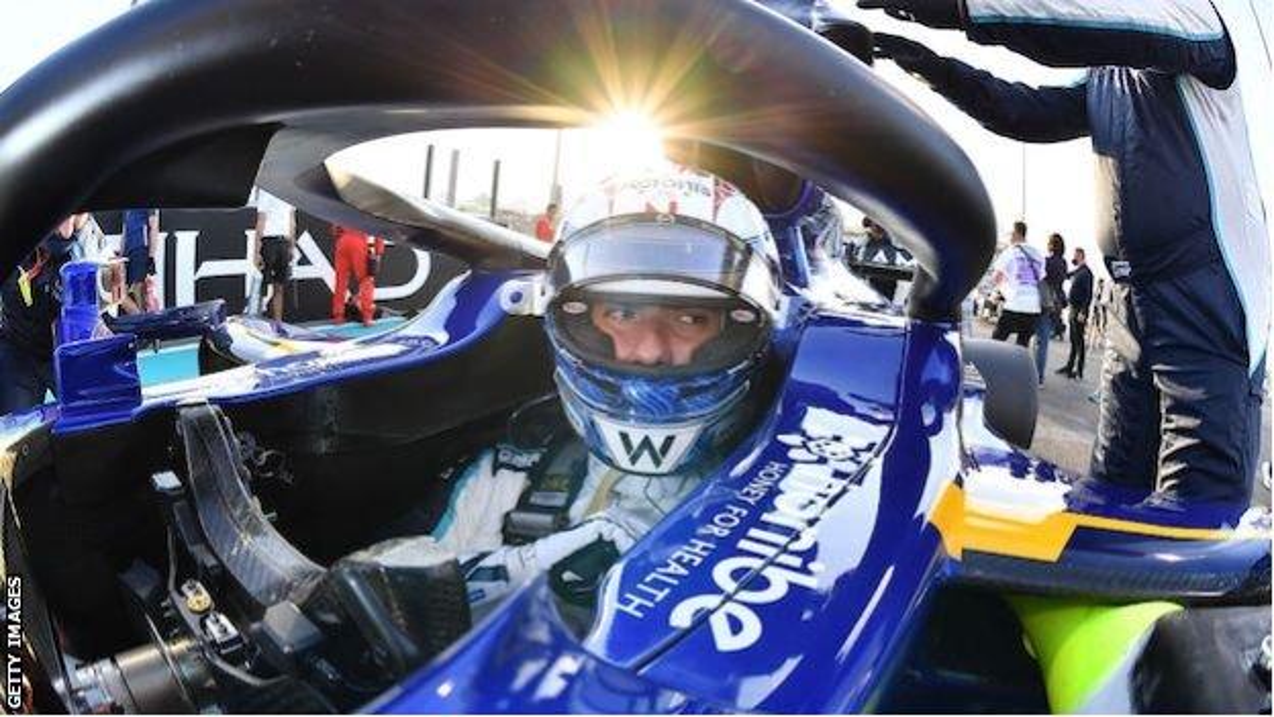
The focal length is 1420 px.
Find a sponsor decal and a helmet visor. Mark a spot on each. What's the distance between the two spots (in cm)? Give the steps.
Sponsor decal: at (762, 538), depth: about 120.9 cm
Helmet visor: at (664, 260), depth: about 139.9 cm
Difference in the image plane: about 26.1 cm
Depth difference = 139.9 - 120.9 = 19.0 cm
Distance = sqrt(difference in the image plane^2 + depth difference^2) = sqrt(26.1^2 + 19.0^2) = 32.3 cm
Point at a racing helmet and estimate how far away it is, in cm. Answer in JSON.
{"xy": [660, 319], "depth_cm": 147.1}
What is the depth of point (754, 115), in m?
0.878
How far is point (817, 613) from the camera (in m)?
1.149
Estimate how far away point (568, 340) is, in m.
1.473
